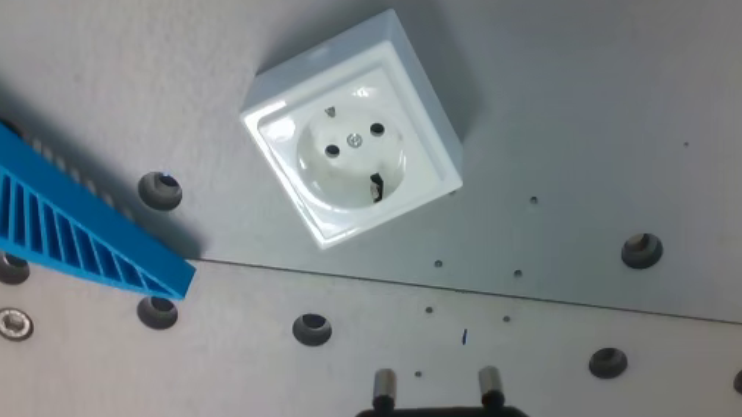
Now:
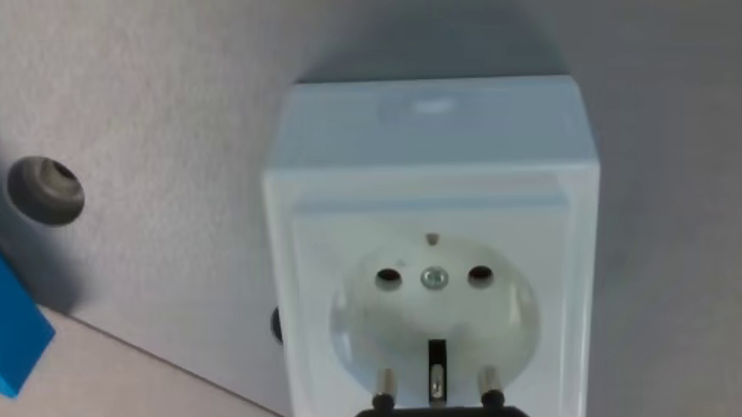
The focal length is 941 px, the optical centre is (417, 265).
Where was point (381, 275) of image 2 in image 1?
[328, 150]
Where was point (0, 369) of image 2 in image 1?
[171, 286]
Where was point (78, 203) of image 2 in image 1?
[179, 192]
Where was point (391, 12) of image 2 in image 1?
[284, 17]
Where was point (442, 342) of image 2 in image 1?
[377, 175]
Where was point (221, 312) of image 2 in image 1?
[276, 223]
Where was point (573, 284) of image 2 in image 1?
[409, 107]
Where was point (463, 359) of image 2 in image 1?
[388, 177]
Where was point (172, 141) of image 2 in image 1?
[209, 135]
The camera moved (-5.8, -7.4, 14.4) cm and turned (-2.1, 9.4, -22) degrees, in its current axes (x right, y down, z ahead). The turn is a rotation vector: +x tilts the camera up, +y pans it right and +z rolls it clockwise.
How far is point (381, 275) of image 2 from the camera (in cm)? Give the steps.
Match in image 1: (328, 150)
Lens distortion: small
Corrected for the turn = (328, 150) rotated by (2.1, -9.4, 22) degrees = (230, 57)
Disparity in y = 57 - 275 = -218 px
Pixels from centre = 57 - 265 = -208 px
Depth = (focal length * move down - pixels from centre * move ahead) / disparity = (941 * (-7.4) - (-208) * 14.4) / (-218) = (-6963.4 - (-2995.2)) / (-218) = -3968.2 / (-218) = 18.2 cm
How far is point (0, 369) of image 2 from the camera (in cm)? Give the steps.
Match in image 1: (171, 286)
Lens distortion: small
Corrected for the turn = (171, 286) rotated by (2.1, -9.4, 22) degrees = (18, 123)
Disparity in y = 123 - 369 = -246 px
Pixels from centre = 123 - 265 = -142 px
Depth = (focal length * move down - pixels from centre * move ahead) / disparity = (941 * (-7.4) - (-142) * 14.4) / (-246) = (-6963.4 - (-2044.8)) / (-246) = -4918.6 / (-246) = 20.0 cm
